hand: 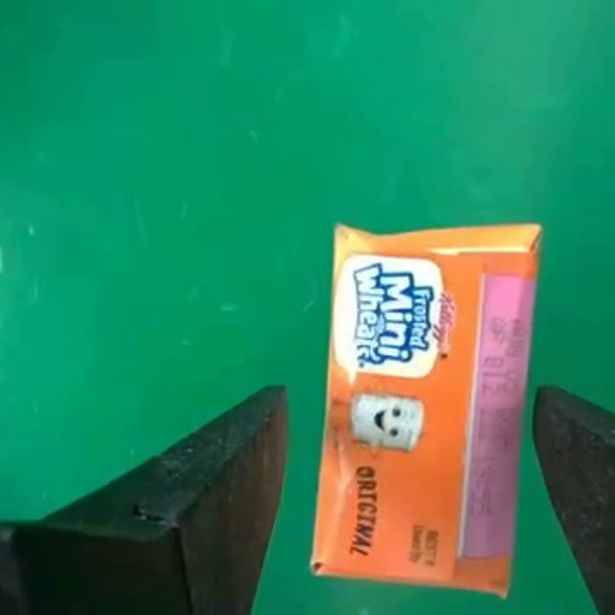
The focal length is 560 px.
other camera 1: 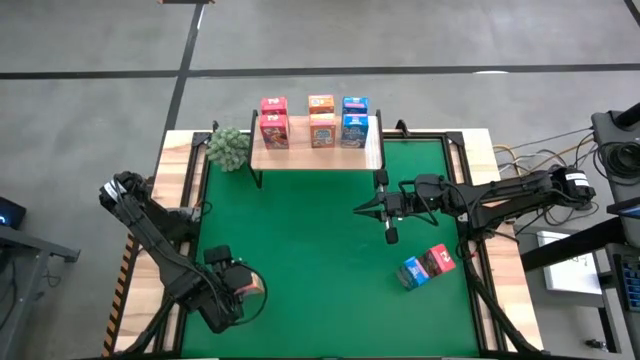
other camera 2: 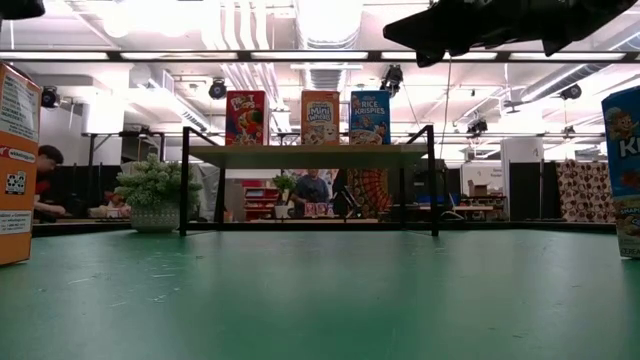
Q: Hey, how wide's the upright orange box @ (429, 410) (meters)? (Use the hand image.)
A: 0.038 m
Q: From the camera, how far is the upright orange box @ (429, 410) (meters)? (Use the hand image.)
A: 0.108 m
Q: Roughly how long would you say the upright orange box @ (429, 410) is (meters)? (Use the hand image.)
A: 0.070 m
